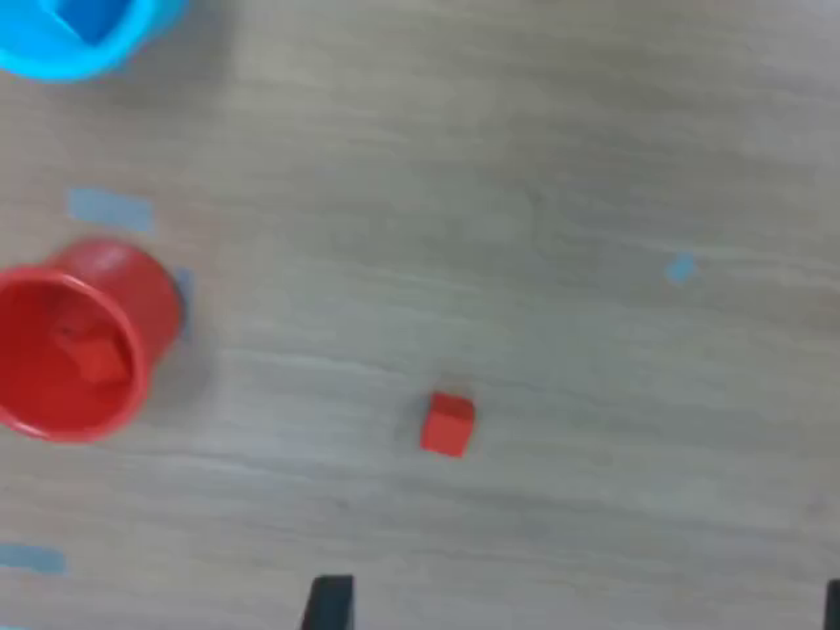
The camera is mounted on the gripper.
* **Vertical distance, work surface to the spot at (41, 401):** 0.057 m
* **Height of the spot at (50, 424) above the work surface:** 0.071 m
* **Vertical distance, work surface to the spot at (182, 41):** 0.000 m
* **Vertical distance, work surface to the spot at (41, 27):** 0.028 m
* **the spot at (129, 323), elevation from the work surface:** 0.074 m
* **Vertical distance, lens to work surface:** 0.409 m
